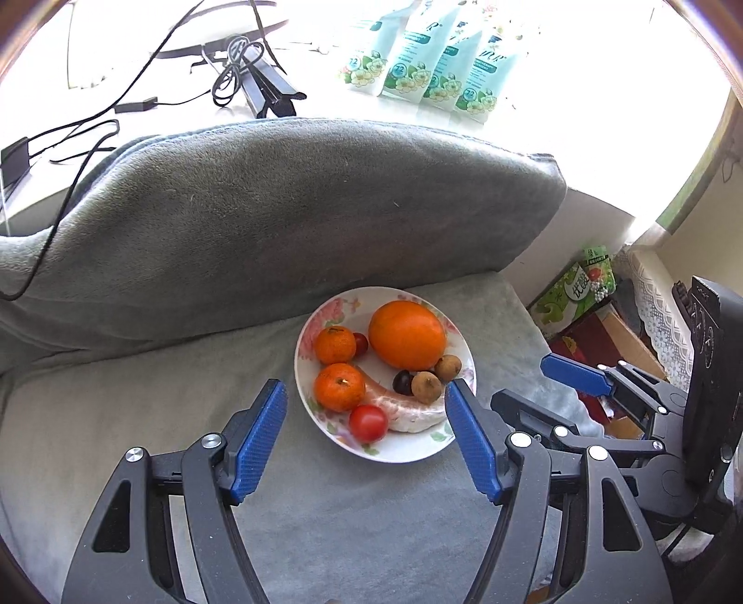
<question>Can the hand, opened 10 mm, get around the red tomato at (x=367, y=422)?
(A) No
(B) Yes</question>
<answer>(A)</answer>
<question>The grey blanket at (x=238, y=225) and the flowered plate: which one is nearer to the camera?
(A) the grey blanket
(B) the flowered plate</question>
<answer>(A)</answer>
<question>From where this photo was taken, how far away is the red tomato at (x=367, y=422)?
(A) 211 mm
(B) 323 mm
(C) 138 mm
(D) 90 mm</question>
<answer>(A)</answer>
